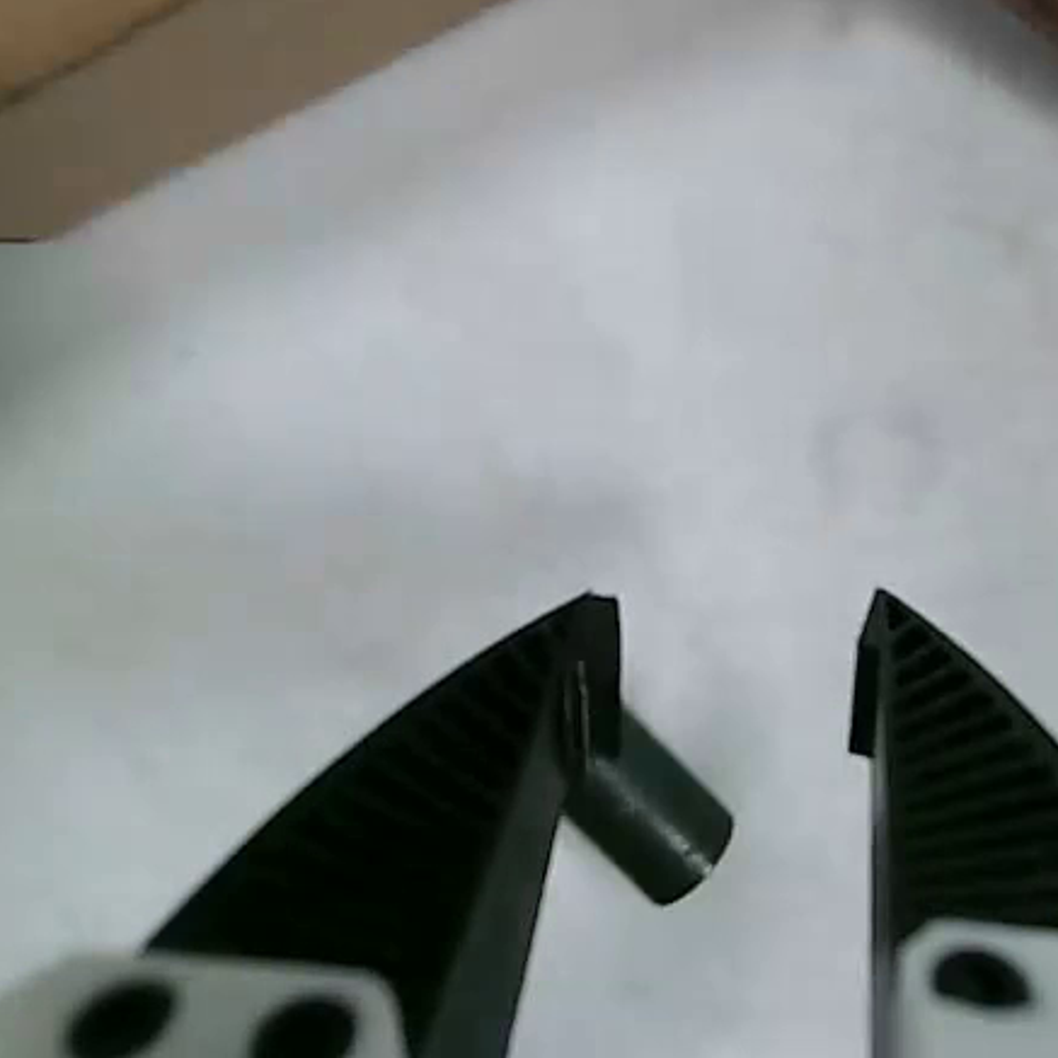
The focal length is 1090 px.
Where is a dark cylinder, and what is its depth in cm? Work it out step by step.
Pixel: (637, 802)
Endpoints: (606, 852), (689, 770)
Size in the image = √((689 − 606)² + (852 − 770)²) = 117 px
Physical size ≈ 1.7 cm
Distance from the camera = focal length × physical size / size in the image = 1090 × 1.7 / 117 = 15.8 cm
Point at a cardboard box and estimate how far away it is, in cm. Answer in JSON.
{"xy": [95, 39], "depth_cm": 11.3}
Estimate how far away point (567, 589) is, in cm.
17.0
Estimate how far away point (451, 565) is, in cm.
17.0
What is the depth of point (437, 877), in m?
0.088
